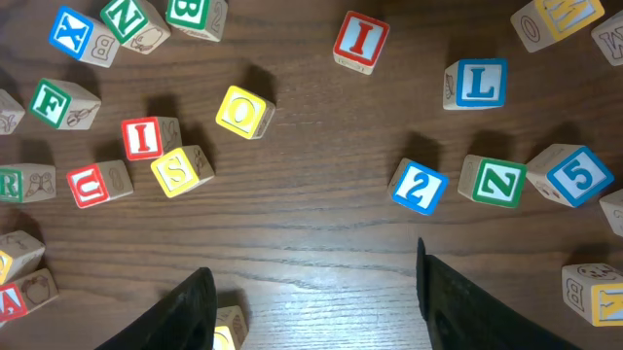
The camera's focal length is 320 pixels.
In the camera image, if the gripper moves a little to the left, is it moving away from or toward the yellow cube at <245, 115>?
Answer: toward
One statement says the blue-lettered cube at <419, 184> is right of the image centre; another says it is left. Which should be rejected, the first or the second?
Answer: the second
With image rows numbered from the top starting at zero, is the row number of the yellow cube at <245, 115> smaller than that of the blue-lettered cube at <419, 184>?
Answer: yes
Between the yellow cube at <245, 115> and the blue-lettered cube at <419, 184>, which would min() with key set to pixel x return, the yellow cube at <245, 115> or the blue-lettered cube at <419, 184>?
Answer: the yellow cube
